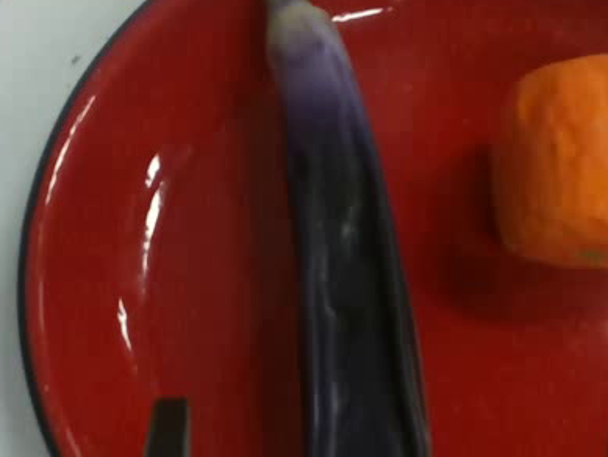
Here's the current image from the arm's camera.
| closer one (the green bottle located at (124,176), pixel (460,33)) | green bottle not found |
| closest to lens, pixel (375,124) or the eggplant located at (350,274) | eggplant located at (350,274) |
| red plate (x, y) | (161,210) |
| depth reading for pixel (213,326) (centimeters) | 29.6 |
